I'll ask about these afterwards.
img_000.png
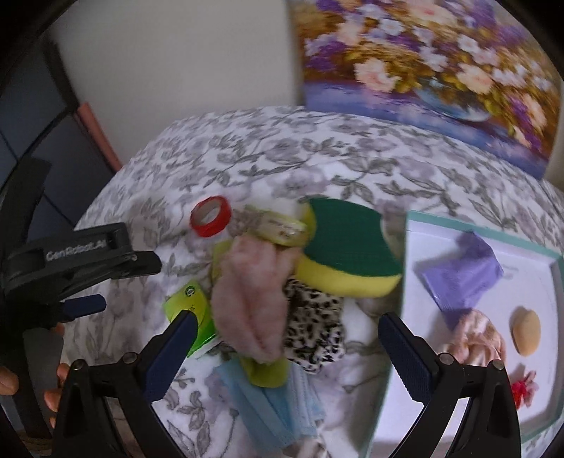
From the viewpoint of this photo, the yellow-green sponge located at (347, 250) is 148 millimeters away.
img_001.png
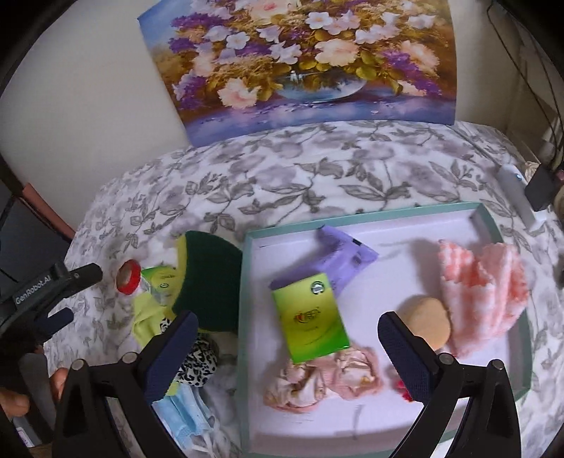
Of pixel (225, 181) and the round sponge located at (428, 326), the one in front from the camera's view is the round sponge located at (428, 326).
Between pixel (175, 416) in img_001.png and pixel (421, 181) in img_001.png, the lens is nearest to pixel (175, 416) in img_001.png.
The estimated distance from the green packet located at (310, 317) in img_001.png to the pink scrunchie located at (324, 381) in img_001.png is 53 millimeters.
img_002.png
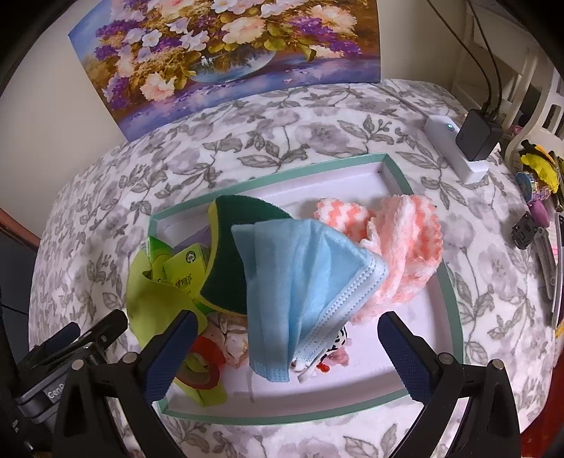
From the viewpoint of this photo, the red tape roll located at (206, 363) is 164 millimeters away.
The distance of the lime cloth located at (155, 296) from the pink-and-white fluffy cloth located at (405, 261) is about 209 millimeters.
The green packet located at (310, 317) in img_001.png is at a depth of 161 millimeters.
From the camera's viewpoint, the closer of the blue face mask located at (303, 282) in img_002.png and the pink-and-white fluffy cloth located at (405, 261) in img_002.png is the blue face mask.
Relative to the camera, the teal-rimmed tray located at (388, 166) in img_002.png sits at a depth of 214 millimeters.
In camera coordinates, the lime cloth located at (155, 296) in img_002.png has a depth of 158 millimeters.
